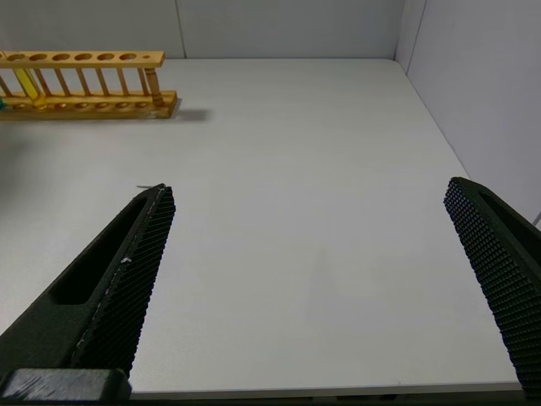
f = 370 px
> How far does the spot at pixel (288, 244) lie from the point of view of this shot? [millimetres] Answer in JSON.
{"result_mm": 369}
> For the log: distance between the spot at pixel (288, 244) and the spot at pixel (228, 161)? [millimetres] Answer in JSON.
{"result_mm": 168}
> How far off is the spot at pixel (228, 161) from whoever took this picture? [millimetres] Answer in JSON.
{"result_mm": 485}
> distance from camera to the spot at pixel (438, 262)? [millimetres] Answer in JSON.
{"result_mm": 366}
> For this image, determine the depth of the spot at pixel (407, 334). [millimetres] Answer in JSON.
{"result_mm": 295}
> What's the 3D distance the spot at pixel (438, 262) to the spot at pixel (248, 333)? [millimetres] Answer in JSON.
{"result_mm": 211}
